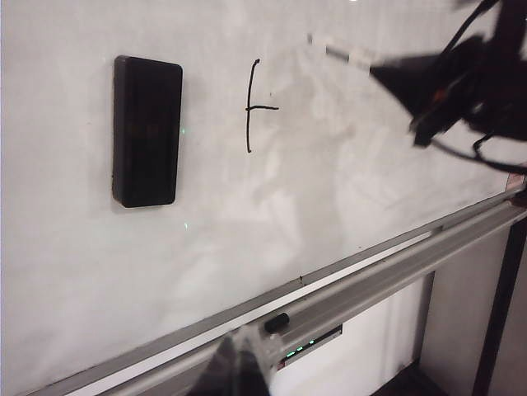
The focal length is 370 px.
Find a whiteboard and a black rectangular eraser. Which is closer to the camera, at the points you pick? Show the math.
Whiteboard: pixel (103, 276), depth ≈ 35.9 cm
Black rectangular eraser: pixel (146, 86), depth ≈ 30.9 cm
Comparison: 30.9 < 35.9
Closer to the camera: black rectangular eraser
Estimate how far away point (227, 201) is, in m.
0.422
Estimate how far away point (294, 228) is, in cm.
50.7
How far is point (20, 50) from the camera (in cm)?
26.7
